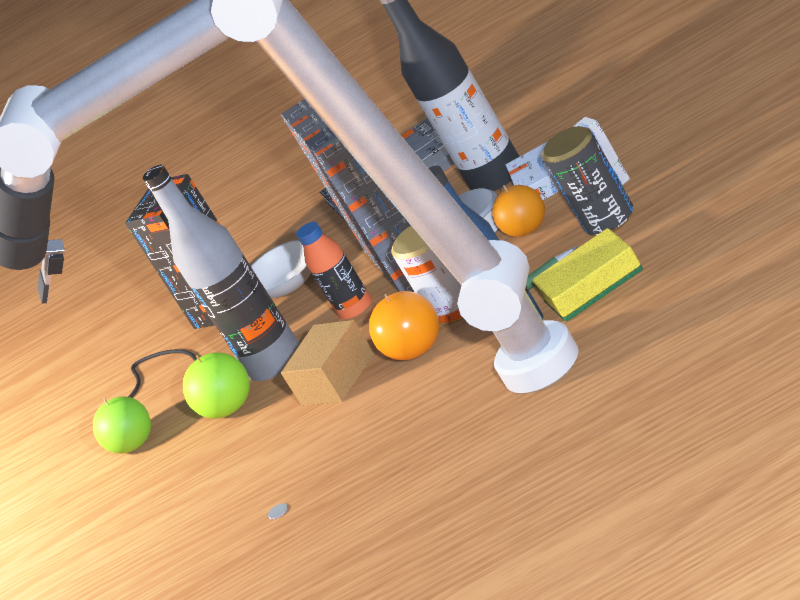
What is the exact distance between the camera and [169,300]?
4.573 metres

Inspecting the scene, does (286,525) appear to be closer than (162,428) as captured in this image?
Yes

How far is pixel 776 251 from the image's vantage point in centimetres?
392.8

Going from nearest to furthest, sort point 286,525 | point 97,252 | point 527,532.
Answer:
point 527,532
point 286,525
point 97,252

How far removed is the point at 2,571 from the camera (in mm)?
4213

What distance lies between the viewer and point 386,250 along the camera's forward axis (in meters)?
4.236

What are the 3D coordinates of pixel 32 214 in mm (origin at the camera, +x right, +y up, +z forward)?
(-410, 95, 3882)

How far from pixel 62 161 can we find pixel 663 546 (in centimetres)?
176.8

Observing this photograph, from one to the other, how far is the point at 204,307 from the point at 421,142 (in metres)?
0.459

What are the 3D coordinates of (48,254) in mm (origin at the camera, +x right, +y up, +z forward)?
(-402, 52, 3977)

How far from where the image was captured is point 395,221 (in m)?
4.226

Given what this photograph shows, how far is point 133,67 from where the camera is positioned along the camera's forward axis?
3.758 metres

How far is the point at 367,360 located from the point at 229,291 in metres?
0.189

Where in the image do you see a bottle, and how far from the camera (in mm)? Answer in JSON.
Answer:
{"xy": [333, 272], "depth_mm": 4258}

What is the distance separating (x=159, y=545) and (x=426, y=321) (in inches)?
16.11

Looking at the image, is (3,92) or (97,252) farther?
(3,92)

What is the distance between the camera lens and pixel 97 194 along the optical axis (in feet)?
16.240

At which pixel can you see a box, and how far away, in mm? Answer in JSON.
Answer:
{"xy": [327, 363], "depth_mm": 4122}

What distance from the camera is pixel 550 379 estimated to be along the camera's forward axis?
392.9cm
